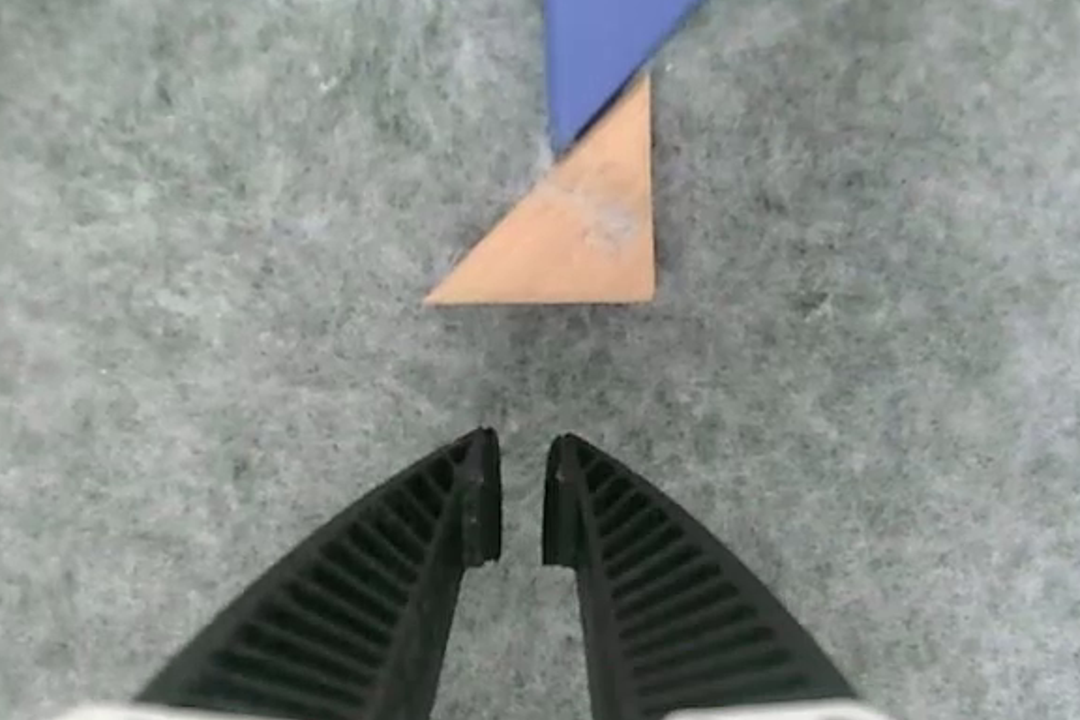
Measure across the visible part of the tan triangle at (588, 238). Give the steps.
Real span ≈ 2.5 cm
Edges: (535, 186), (650, 298)
Span in the image = √((650 − 535)² + (298 − 186)²) = 161 px
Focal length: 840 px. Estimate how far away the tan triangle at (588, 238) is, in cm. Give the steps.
Depth = focal length × real span ÷ span in the image = 840 × 2.5 ÷ 161 = 13.0 cm
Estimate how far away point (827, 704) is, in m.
0.08
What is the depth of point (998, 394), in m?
0.15
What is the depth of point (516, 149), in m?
0.14
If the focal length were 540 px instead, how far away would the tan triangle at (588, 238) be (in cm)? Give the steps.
Depth = focal length × real span ÷ span in the image = 540 × 2.5 ÷ 161 = 8.4 cm
